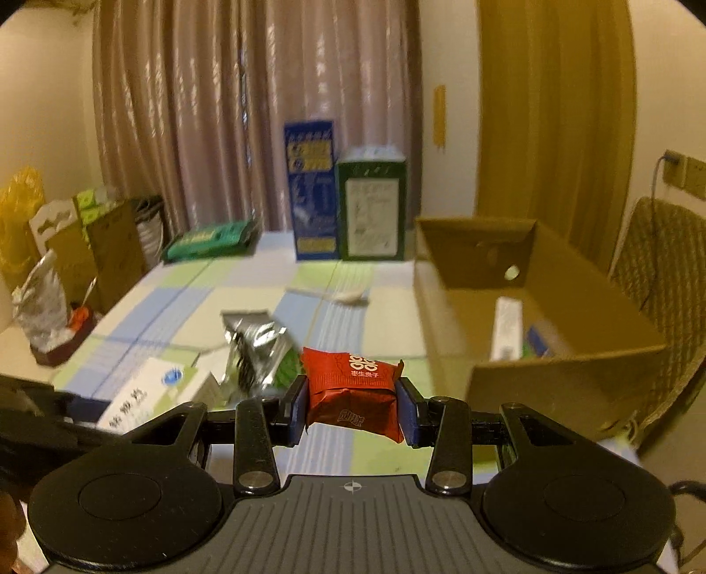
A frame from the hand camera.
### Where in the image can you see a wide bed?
no wide bed in this image

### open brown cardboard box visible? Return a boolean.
true

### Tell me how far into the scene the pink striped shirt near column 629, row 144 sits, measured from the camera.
pink striped shirt not visible

